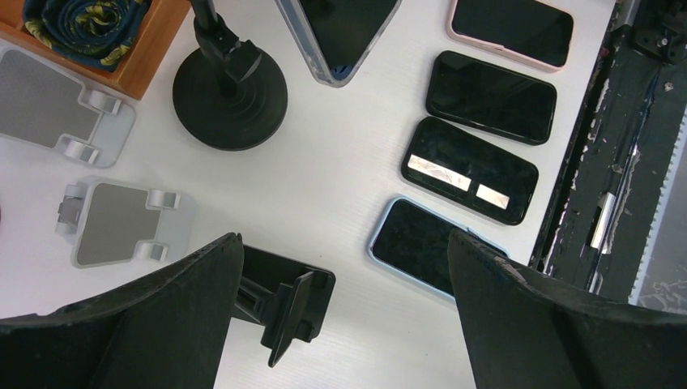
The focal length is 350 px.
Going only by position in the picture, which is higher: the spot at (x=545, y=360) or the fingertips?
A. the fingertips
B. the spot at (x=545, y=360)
A.
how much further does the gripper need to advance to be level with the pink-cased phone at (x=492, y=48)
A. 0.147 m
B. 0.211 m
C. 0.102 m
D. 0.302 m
D.
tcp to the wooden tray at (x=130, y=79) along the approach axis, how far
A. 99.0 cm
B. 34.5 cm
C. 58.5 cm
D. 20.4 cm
D.
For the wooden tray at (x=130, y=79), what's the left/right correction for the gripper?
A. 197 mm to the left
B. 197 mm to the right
A.
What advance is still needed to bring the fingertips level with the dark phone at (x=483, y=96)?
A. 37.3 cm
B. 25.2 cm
B.
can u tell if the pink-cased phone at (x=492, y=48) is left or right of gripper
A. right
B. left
A.
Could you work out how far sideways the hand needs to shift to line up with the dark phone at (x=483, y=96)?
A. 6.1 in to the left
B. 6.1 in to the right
B.
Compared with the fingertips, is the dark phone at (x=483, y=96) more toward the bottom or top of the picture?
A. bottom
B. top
B.
